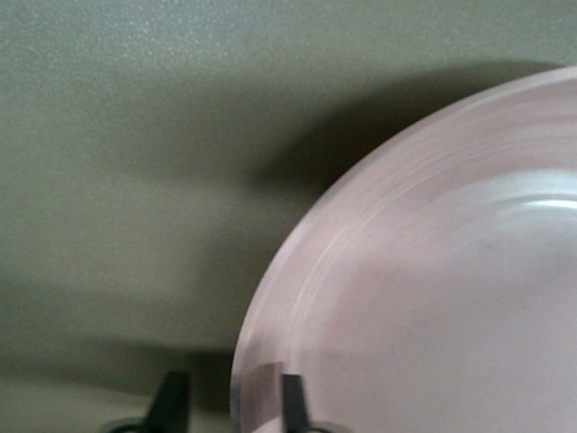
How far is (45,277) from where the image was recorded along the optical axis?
153 millimetres

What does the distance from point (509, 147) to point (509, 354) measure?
2.86 inches

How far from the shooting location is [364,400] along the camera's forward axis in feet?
0.560

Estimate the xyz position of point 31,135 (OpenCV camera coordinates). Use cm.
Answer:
(-7.8, -2.5, 14.1)

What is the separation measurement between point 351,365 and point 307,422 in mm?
43

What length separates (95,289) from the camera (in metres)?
0.155

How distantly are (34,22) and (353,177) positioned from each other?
0.100 m

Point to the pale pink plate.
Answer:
(455, 308)

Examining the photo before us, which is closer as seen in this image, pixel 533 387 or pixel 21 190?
pixel 21 190

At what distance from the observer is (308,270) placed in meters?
0.149

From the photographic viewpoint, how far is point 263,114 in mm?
143

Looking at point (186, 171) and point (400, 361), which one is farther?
point (400, 361)

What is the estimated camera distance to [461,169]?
0.149 m

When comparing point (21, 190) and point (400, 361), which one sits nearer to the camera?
point (21, 190)

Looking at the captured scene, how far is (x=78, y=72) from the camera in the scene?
0.449 feet

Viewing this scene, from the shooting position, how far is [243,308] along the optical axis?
160mm

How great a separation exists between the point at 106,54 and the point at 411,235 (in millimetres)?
107

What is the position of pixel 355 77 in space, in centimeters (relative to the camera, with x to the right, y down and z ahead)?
(1.9, -4.0, 14.1)
